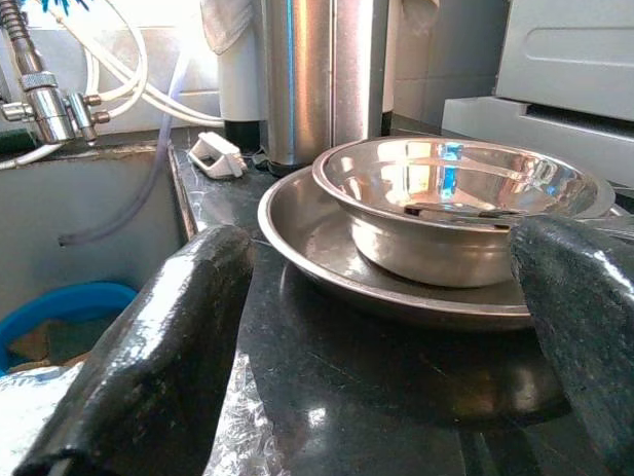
- Between the spot at (x=429, y=65) and the steel plate near (x=293, y=221), which is at greater depth?
- the spot at (x=429, y=65)
- depth from camera for the spot at (x=142, y=9)
- 0.476 m
- How much distance lies between the spot at (x=257, y=115) and the steel plate near (x=293, y=221), point to point?
- 0.239 m
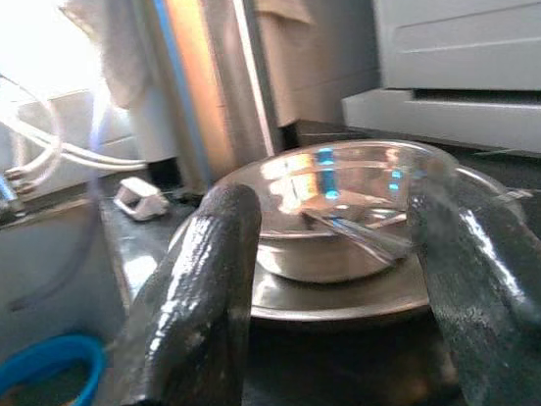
- Between the shiny steel bowl near (x=350, y=206) and the round steel plate near (x=350, y=298), which is at greater depth?
- the shiny steel bowl
- depth from camera for the spot at (x=413, y=14)
- 0.453 m
- How much distance lies between the shiny steel bowl near (x=350, y=206) and the round steel plate near (x=350, y=298), point to point?
- 0.076 m
